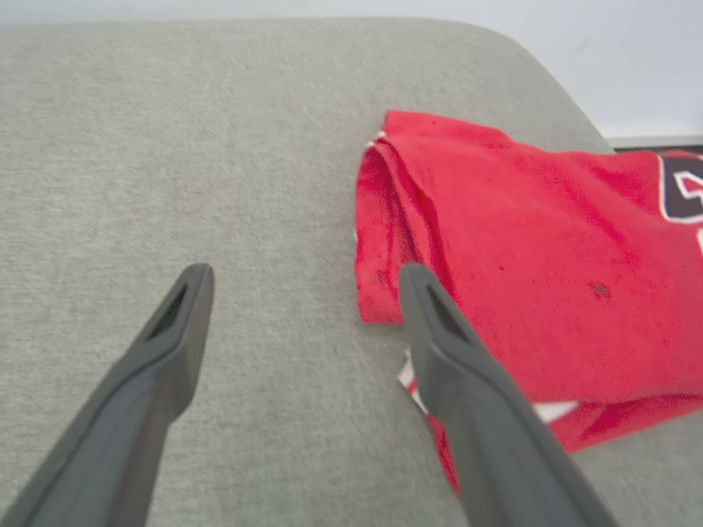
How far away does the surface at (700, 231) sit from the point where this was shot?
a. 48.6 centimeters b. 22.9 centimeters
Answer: b
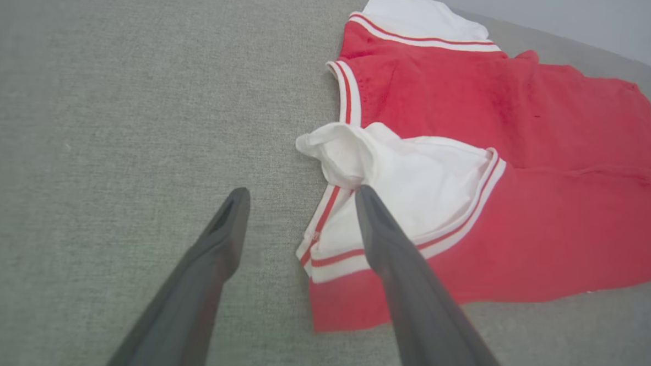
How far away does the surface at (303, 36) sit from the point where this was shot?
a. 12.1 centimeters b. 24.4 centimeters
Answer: b
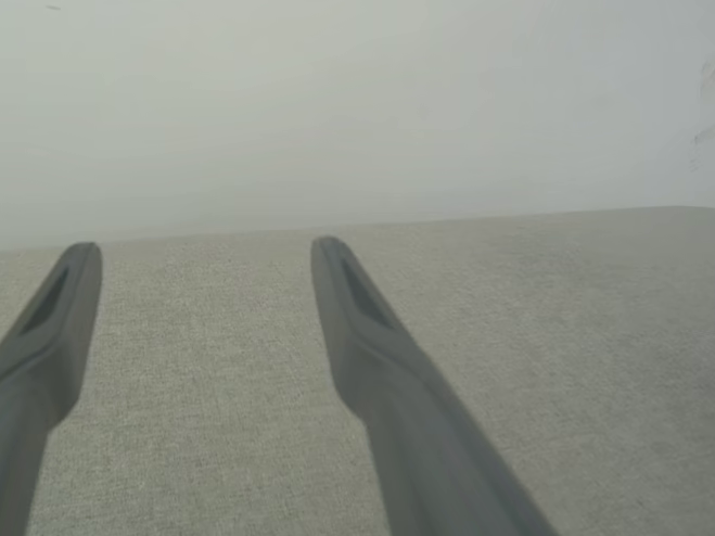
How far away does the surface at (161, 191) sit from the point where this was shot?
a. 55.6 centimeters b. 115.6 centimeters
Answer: a
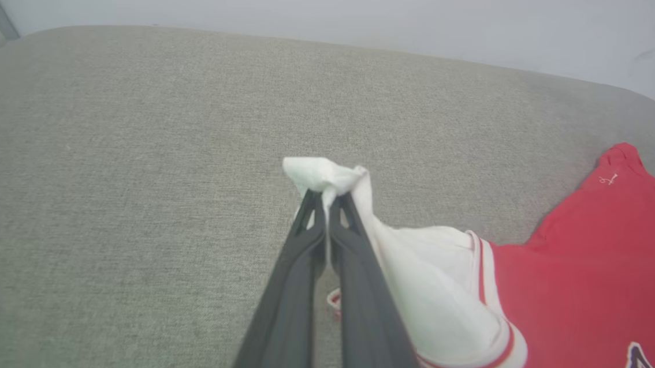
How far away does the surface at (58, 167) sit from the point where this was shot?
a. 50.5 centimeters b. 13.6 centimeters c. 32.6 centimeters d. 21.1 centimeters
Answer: d
